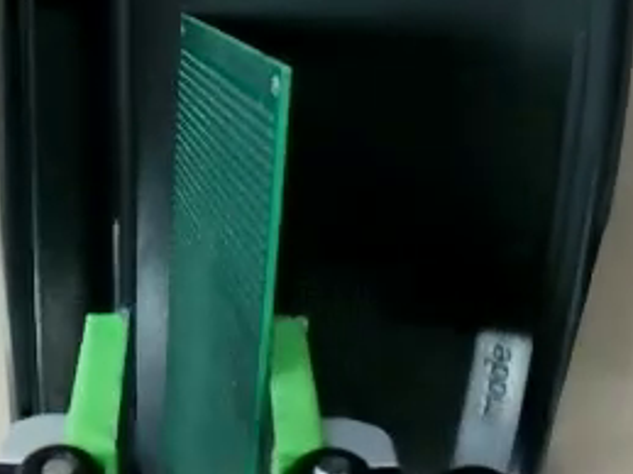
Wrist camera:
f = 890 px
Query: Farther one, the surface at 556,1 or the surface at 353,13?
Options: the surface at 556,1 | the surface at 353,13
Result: the surface at 353,13
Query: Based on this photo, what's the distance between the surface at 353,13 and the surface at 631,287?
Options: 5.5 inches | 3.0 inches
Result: 3.0 inches
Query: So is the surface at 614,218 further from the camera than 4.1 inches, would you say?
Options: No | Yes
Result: Yes
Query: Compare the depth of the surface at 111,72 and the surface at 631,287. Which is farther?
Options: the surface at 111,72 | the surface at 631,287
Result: the surface at 111,72
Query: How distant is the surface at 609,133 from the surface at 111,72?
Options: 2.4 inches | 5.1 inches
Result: 5.1 inches
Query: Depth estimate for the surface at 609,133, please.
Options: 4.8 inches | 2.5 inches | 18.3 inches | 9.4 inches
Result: 4.8 inches
